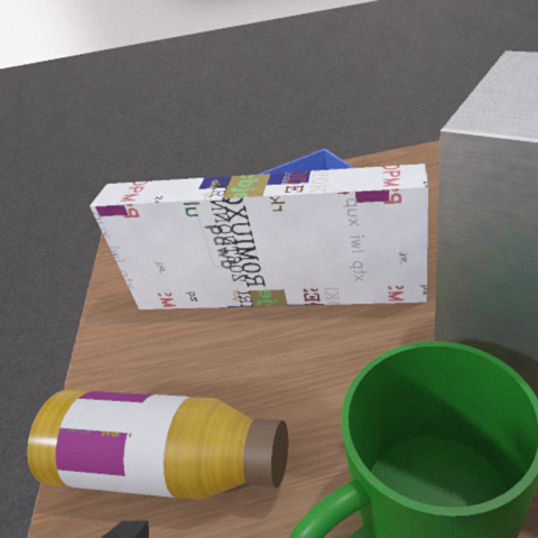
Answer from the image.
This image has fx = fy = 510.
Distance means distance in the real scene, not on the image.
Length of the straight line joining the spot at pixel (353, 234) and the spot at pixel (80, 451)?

approximately 182 millimeters

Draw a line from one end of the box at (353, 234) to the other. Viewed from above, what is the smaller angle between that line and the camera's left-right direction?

approximately 10°

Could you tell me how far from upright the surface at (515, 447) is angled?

approximately 1°

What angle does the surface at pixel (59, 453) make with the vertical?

approximately 41°

